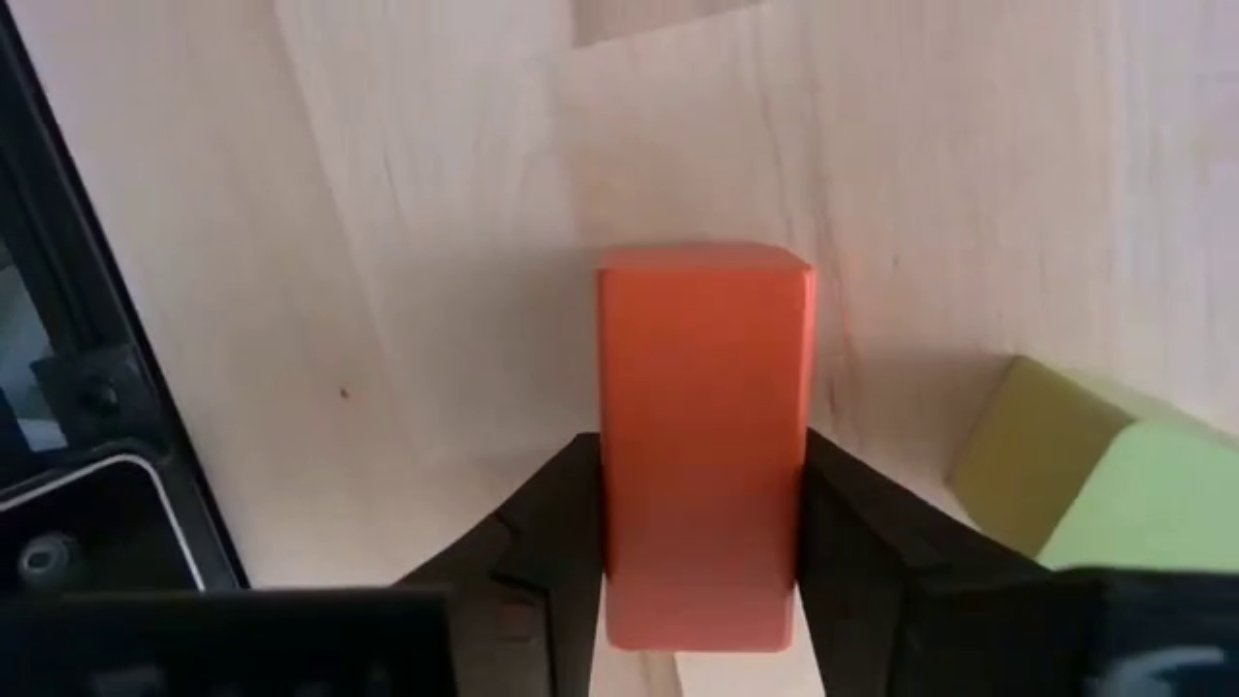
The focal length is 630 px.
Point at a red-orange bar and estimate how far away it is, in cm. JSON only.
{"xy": [701, 436], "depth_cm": 8.7}
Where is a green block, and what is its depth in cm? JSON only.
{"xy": [1085, 492], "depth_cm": 8.6}
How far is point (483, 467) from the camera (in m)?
0.131
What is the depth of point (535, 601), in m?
0.060
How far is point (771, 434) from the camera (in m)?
0.087
